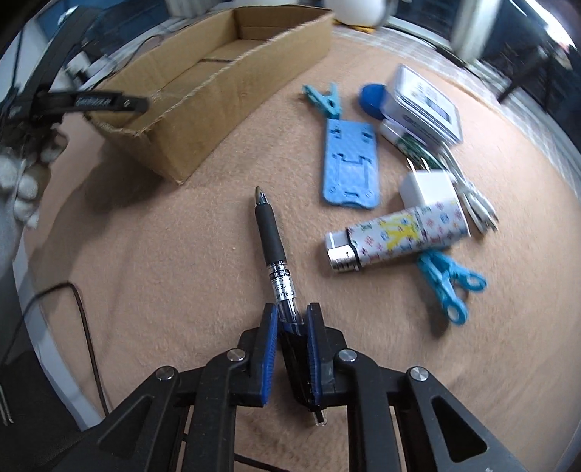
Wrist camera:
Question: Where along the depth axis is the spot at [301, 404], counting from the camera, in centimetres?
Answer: It's about 10.5 cm away.

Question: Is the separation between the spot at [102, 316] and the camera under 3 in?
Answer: No.

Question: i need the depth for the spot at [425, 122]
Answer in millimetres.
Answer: About 138 mm.

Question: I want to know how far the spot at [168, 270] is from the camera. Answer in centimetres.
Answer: 13.8 cm or so.

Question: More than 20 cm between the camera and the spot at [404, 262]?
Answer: No.

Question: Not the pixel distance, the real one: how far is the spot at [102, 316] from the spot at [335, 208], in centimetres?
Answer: I get 19.1 cm.

